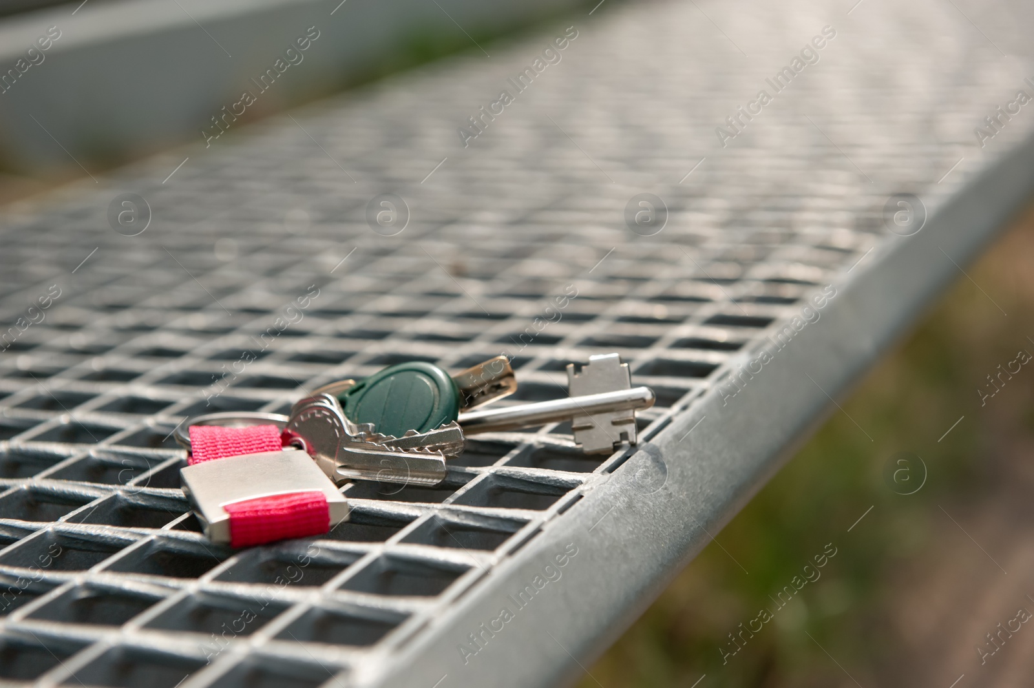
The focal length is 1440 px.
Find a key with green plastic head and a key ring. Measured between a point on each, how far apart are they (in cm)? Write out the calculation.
Key with green plastic head: at (421, 394), depth ≈ 40.2 cm
Key ring: at (227, 422), depth ≈ 42.5 cm
Gap across the image ≈ 5.9 cm
Depth gap = 42.5 - 40.2 = 2.3 cm
Distance = √(gap across the image² + depth gap²) = √(5.9² + 2.3²) = 6.3 cm
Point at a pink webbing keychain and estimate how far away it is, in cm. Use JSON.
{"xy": [256, 486], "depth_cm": 35.7}
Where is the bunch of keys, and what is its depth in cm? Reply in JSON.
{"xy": [432, 420], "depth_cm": 39.9}
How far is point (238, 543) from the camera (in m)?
0.352
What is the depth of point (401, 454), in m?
0.380
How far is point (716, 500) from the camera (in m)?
0.375
